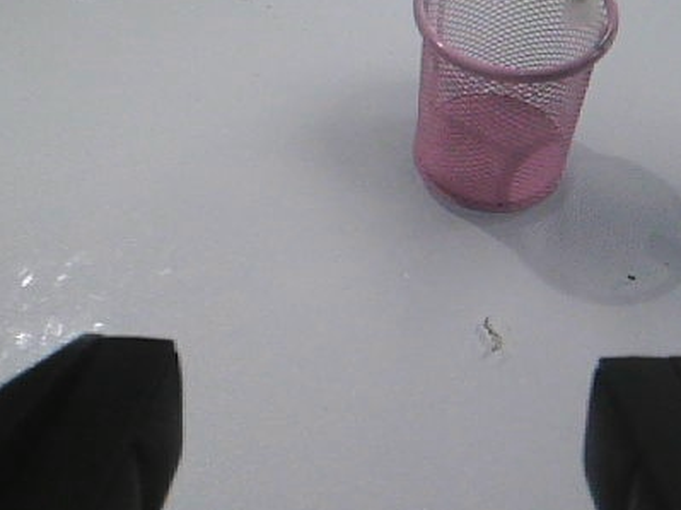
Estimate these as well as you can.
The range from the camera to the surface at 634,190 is 0.421 m.
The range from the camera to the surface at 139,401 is 0.098 m.
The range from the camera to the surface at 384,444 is 0.353 m.
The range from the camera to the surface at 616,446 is 0.098 m.
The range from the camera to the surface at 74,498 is 0.083 m.
